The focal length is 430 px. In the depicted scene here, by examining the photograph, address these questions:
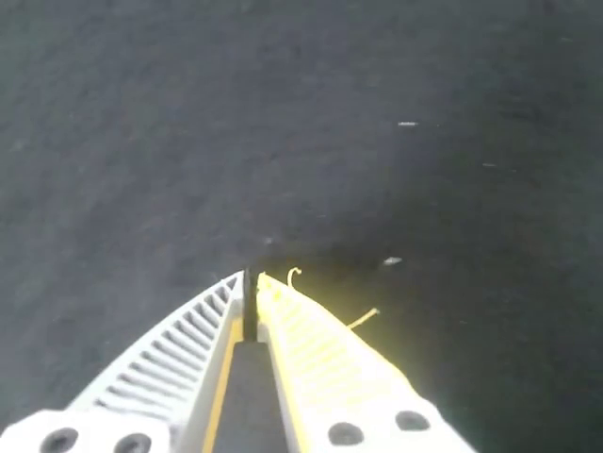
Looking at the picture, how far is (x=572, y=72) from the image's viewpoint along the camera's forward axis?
140 mm

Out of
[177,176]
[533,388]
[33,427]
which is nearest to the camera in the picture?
[33,427]

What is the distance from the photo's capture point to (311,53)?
152 millimetres

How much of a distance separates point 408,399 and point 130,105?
5.29 inches

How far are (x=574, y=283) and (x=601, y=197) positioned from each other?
28 mm

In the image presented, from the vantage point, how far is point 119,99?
15.7cm

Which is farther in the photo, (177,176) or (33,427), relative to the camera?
(177,176)

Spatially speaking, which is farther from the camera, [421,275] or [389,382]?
[421,275]

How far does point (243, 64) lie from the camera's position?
154mm

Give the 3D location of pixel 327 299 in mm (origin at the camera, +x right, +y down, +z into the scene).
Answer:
(12, 26, 140)

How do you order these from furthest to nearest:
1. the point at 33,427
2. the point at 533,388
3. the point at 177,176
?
the point at 177,176 > the point at 533,388 > the point at 33,427

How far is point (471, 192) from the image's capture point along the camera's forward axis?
5.48 inches

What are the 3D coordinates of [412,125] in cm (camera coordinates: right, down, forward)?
(4.1, -3.1, 14.4)

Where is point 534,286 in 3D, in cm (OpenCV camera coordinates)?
(7.5, 2.1, 13.3)

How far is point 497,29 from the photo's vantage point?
145mm

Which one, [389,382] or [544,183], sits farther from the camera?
[544,183]

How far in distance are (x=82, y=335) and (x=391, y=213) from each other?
4.45 inches

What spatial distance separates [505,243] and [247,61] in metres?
0.106

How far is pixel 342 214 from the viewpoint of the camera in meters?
0.143

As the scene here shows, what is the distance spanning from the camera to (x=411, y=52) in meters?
0.148

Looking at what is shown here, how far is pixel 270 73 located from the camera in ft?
0.499

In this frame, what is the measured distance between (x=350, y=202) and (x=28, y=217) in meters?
0.115

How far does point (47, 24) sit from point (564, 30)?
0.187m
